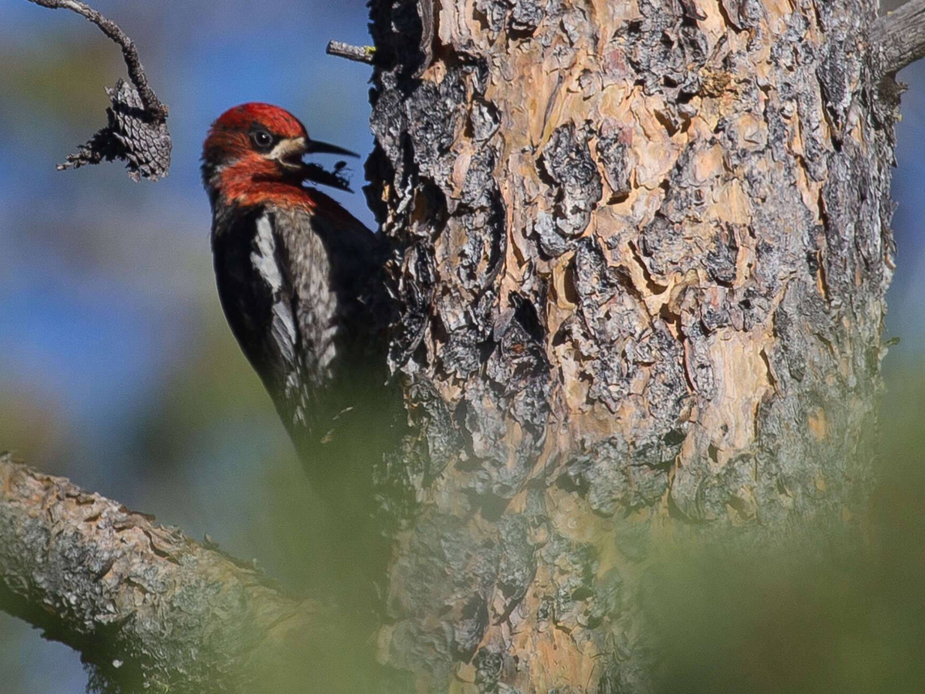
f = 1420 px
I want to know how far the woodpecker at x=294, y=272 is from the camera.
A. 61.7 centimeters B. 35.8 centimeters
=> A.
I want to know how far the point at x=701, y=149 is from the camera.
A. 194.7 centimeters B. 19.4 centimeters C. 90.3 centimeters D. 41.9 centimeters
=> D.
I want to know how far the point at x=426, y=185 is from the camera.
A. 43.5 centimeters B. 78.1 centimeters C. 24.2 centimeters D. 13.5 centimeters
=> A.
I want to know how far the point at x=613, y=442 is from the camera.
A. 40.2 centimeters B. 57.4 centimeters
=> A.
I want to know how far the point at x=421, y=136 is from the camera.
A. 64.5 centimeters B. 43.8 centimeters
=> B.
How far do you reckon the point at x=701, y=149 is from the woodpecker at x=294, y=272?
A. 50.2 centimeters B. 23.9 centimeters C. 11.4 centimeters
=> B.
